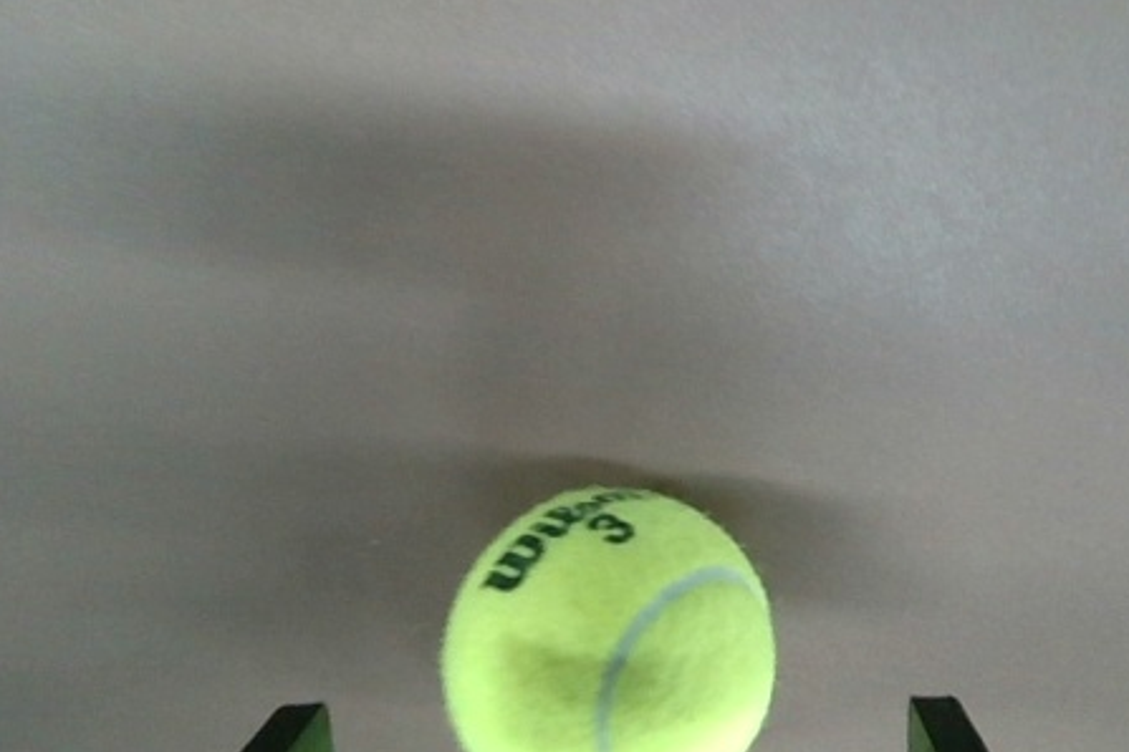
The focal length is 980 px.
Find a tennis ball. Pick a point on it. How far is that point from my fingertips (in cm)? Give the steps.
Where the fingertips would meet: at (621, 718), depth ≈ 16.4 cm
Tennis ball: at (609, 637), depth ≈ 17.5 cm
Ahead = object depth − fingertip depth = 17.5 − 16.4 = 1.1 cm
Right of the fingertips ≈ -0.3 cm
Down from the fingertips ≈ -1.0 cm
Straight-line distance = √(ahead² + right² + down²) = √(1.1² + (-0.3)² + (-1.0)²) = 1.5 cm
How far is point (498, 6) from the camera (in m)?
0.205
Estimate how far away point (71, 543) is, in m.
0.222
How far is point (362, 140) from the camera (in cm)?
20.9
